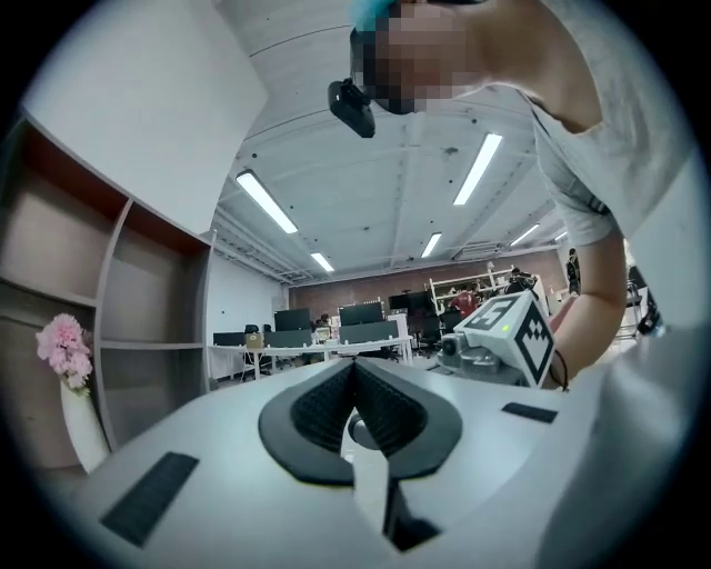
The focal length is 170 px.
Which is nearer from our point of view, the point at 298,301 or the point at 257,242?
the point at 257,242

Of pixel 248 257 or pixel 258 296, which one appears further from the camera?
pixel 258 296

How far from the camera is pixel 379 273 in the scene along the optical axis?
4717 millimetres

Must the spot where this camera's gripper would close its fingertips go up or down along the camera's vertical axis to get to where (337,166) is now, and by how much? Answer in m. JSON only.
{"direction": "up", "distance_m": 1.538}

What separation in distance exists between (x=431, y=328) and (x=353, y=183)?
394.5cm

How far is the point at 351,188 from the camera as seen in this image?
89.72 inches

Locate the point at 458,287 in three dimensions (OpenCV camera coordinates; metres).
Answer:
(3.122, 0.142, 4.550)

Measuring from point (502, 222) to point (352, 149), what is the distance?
4.04m

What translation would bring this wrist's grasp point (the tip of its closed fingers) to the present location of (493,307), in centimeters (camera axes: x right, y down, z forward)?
(13.9, -2.7, 3.5)

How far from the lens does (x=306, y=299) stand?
4707 mm

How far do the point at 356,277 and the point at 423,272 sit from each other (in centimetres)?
200.9

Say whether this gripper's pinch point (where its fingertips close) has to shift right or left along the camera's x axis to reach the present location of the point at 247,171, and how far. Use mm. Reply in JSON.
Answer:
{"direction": "left", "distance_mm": 1045}

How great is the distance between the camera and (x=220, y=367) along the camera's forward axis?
8.144 feet

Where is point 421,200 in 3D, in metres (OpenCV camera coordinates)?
(1.180, -1.435, 2.643)

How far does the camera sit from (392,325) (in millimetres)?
2226

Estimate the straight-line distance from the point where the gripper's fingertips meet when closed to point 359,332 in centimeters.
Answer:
224.4

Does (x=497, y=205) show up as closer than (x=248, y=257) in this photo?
Yes

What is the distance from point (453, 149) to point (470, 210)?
213.4 centimetres

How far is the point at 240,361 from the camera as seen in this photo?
2.96 meters

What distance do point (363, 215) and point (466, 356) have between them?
3.08 meters

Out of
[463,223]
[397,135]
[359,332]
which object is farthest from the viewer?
[463,223]

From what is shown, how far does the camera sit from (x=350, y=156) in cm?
168.8

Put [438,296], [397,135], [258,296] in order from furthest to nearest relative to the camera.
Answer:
[438,296]
[258,296]
[397,135]

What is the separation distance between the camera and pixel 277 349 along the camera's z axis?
2.24 m

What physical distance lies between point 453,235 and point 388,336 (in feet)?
11.18

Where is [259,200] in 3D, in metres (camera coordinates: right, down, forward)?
(-1.095, -0.952, 1.681)

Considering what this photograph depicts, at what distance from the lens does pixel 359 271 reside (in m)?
4.75
